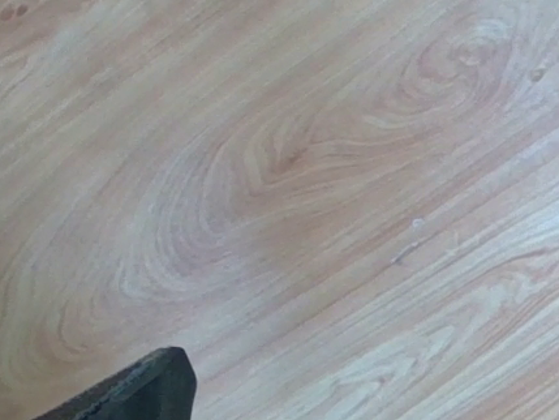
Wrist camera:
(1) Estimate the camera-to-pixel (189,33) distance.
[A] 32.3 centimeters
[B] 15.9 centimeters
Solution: [A]
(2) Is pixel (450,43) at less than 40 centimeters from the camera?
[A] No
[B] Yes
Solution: [B]
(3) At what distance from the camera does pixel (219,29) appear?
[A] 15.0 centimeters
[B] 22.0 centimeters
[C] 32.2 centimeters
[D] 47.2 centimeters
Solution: [C]
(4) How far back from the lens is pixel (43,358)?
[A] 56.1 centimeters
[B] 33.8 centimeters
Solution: [B]
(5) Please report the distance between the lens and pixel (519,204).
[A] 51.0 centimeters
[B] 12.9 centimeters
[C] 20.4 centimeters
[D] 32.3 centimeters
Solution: [D]
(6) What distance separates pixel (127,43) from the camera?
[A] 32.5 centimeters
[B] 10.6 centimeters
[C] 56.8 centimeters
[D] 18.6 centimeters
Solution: [A]
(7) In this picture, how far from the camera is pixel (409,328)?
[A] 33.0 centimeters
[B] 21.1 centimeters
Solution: [A]
